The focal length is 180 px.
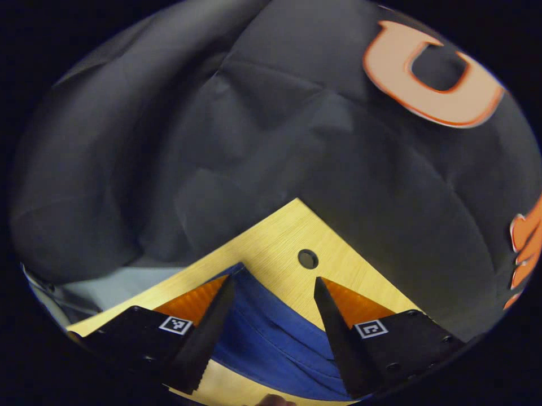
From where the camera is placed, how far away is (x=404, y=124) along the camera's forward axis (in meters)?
0.232

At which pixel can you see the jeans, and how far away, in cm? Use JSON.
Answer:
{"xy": [277, 339], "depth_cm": 24.1}

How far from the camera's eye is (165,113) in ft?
1.033

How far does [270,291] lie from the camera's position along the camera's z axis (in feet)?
1.040

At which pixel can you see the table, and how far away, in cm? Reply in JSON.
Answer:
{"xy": [277, 236], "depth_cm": 43.1}

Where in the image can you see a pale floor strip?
(113, 285)

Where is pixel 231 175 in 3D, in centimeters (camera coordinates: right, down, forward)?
(-11.6, -9.1, 51.1)

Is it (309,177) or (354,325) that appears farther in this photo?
(309,177)

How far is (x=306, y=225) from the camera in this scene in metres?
0.484

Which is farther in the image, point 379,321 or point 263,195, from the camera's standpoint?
point 263,195

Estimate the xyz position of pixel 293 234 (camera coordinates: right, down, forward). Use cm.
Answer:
(5.7, 9.2, 45.1)

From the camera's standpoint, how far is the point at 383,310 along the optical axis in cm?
7.7

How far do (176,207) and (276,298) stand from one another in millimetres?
488

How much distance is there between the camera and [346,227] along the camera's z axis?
1.452ft

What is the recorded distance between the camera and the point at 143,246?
665 millimetres

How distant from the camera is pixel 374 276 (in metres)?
0.433

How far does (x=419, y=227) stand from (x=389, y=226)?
75 millimetres

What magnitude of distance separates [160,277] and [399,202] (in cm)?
113.9

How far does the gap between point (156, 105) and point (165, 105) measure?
0.021 m

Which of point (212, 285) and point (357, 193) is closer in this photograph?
point (212, 285)
